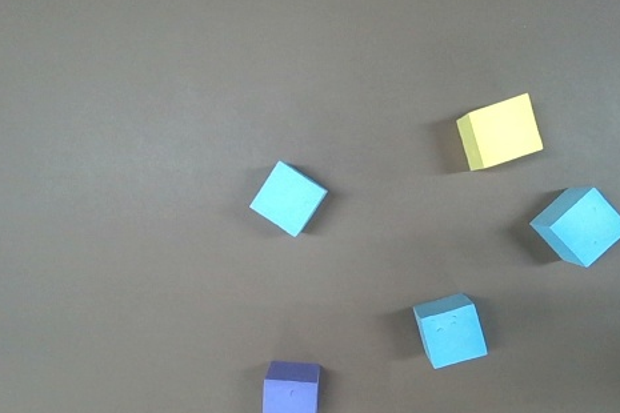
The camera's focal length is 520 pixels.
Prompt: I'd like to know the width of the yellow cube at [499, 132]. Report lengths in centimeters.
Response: 7.4 centimeters.

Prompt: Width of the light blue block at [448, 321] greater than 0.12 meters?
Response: No.

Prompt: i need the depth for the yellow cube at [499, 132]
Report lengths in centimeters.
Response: 52.9 centimeters.

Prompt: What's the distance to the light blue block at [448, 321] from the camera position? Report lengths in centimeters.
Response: 55.9 centimeters.

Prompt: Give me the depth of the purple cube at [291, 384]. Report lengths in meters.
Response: 0.581 meters.

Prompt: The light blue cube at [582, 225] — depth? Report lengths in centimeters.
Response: 53.7 centimeters.

